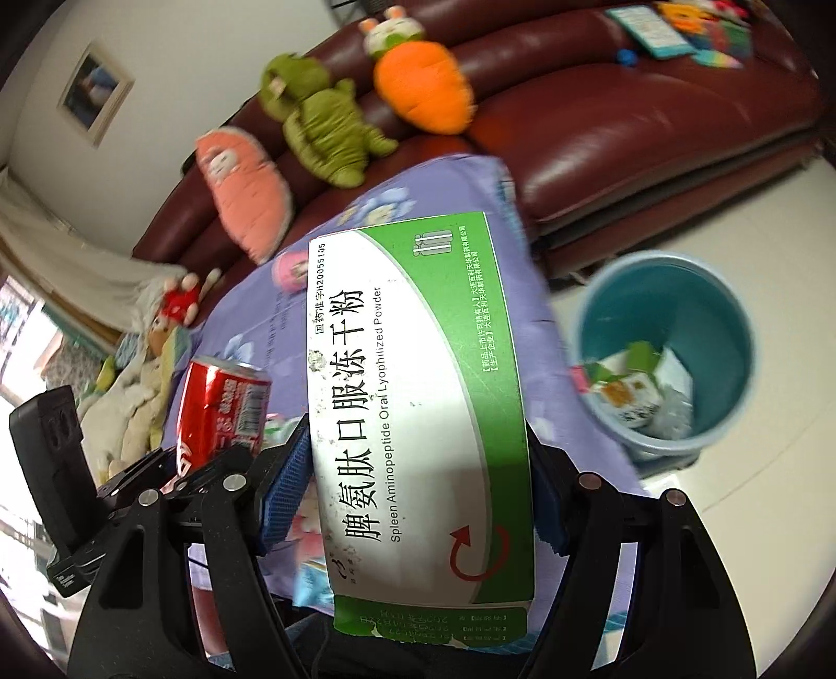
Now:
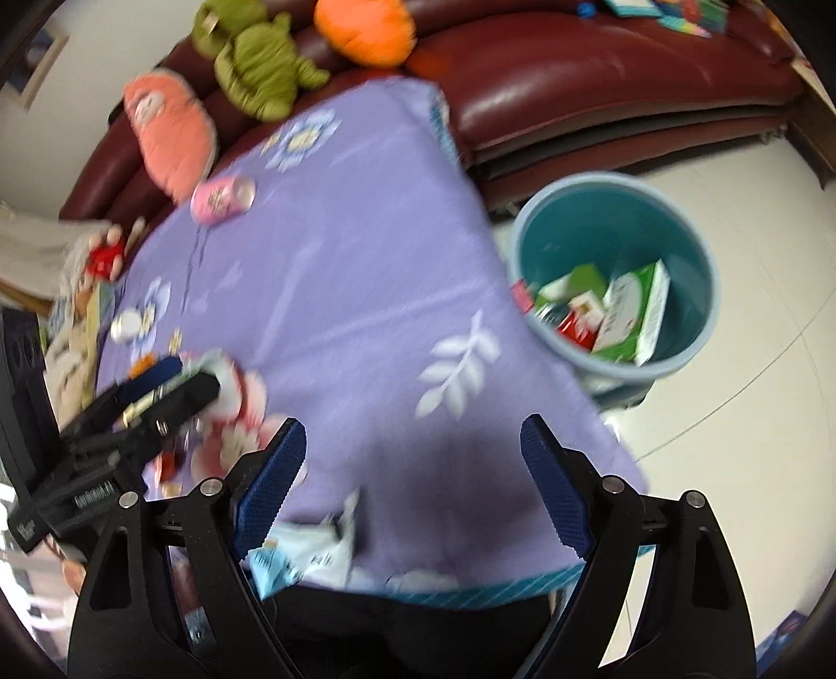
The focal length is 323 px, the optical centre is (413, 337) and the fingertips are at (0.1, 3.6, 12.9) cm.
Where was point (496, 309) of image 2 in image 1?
[555, 398]
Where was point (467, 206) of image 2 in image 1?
[532, 295]
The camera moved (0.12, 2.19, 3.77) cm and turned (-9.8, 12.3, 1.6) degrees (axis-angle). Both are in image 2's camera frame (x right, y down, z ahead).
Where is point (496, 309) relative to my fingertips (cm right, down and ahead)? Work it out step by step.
In image 1: (555, 398)
Lens distortion: too large to triangulate
Estimated depth ≈ 22.3 cm
Right of the camera ≈ 5.9 cm
Down from the camera ≈ -1.9 cm
From the fingertips = (right, down, depth) - fingertips = (5.9, -1.9, 22.3) - (0.1, 3.6, 12.9) = (5.8, -5.5, 9.4) cm
Between the fingers? no
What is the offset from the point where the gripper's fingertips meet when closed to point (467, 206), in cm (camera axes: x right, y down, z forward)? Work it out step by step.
In image 1: (532, 295)
Lens distortion: too large to triangulate
Estimated depth ≈ 27.2 cm
Right of the camera ≈ 4.9 cm
Down from the camera ≈ -11.8 cm
From the fingertips = (right, down, depth) - fingertips = (4.9, -11.8, 27.2) - (0.1, 3.6, 12.9) = (4.8, -15.4, 14.3) cm
Between the fingers? no
